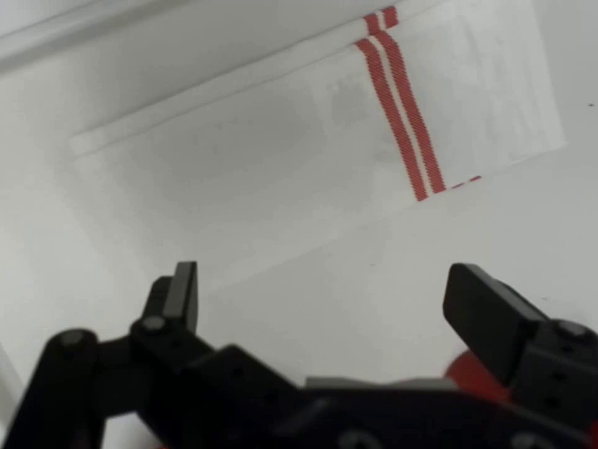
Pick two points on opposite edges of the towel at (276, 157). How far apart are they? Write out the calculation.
Physical size ≈ 36.0 cm
Endpoints: (94, 234), (542, 47)
Size in pixels = √((542 − 94)² + (234 − 47)²) = 485 px
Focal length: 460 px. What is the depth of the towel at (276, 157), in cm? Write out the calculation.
Depth = focal length × physical size ÷ size in pixels = 460 × 36.0 ÷ 485 = 34.1 cm
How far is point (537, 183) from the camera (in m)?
0.363
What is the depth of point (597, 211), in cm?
37.5
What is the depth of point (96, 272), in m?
0.341
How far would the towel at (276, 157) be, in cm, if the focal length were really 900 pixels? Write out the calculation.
Depth = focal length × physical size ÷ size in pixels = 900 × 36.0 ÷ 485 = 66.8 cm
